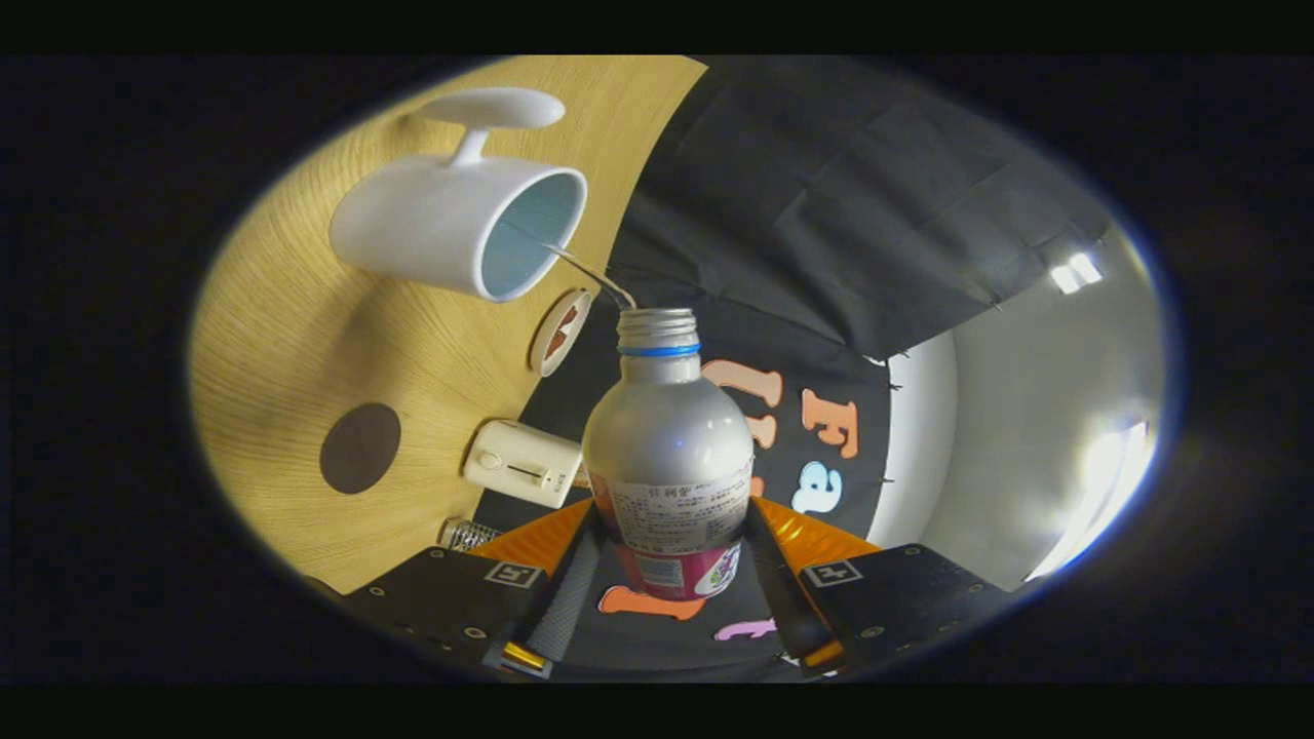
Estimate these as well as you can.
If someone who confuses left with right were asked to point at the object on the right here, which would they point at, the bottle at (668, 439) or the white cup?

the white cup

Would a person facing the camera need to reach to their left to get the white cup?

no

